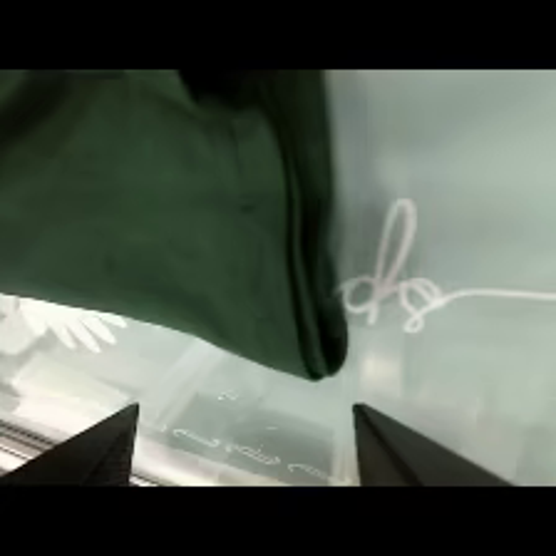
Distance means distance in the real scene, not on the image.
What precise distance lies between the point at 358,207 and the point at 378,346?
0.06 metres

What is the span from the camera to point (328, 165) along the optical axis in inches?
6.32

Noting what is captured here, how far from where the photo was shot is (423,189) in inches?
6.03

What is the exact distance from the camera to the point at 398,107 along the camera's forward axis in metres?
0.14

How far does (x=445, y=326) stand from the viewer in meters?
0.18

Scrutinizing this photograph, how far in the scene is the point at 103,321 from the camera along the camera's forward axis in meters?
0.29

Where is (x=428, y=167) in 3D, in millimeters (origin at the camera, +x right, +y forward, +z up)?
(49, 148, 37)

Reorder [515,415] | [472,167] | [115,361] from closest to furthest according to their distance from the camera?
1. [472,167]
2. [515,415]
3. [115,361]

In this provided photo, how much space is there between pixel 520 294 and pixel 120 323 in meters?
0.19

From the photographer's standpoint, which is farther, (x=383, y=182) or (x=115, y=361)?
(x=115, y=361)

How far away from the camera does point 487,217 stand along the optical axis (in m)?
0.15

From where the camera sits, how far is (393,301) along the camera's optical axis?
0.608 ft

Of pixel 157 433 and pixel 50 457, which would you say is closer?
pixel 50 457

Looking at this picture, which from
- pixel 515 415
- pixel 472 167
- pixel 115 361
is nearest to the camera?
pixel 472 167

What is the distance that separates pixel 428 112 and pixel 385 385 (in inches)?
4.38

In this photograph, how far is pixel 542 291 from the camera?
156 millimetres

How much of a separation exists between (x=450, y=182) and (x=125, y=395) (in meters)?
0.26

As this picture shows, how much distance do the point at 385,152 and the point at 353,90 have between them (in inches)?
0.72

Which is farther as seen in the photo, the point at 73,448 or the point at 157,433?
the point at 157,433

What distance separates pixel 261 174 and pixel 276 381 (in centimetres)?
11.2

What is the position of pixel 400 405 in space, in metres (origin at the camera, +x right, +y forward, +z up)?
(0.062, 0.222, -0.038)

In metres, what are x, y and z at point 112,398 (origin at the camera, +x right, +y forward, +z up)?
(-0.083, 0.366, -0.057)

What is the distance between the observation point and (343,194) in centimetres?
16.6
